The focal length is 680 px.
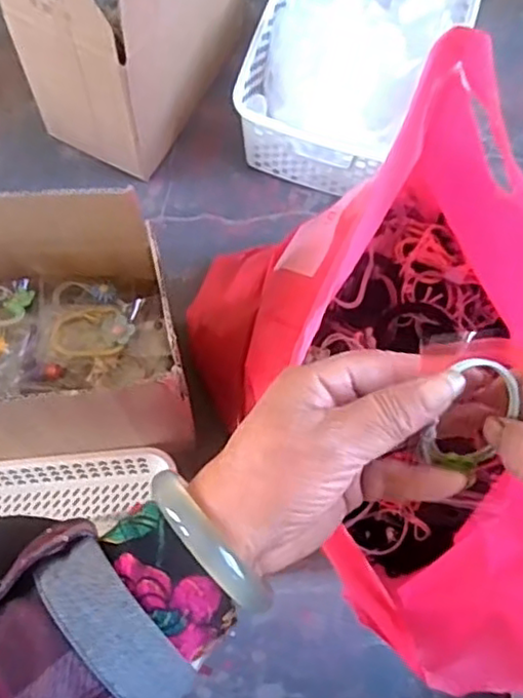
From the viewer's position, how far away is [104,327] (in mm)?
544

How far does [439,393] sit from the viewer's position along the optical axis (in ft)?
0.900

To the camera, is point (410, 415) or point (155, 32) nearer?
point (410, 415)

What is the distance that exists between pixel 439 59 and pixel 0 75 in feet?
1.966

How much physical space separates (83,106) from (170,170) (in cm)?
11.3

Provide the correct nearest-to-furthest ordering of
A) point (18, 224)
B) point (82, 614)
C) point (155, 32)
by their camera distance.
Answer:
point (82, 614)
point (18, 224)
point (155, 32)

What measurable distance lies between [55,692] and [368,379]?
178 mm

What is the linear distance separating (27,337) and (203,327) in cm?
16.7

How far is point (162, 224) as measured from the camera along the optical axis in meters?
0.723

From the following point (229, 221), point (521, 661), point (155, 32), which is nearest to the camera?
point (521, 661)

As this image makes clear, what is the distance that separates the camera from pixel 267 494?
0.868 ft

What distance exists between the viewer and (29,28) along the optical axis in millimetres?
614

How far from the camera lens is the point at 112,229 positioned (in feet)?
1.624

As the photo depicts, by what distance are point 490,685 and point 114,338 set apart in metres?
0.358

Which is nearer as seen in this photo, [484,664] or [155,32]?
[484,664]

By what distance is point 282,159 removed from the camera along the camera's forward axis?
711 mm

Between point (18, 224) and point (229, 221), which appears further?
point (229, 221)

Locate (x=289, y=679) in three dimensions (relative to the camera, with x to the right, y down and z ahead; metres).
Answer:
(0.030, 0.365, 0.719)

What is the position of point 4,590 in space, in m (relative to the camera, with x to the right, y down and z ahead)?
(-0.107, 0.101, 0.267)

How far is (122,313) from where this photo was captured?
21.34 inches

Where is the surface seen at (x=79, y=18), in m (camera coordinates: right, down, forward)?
(-0.151, -0.267, 0.576)

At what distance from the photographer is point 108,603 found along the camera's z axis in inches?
10.08

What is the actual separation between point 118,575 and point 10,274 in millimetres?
357
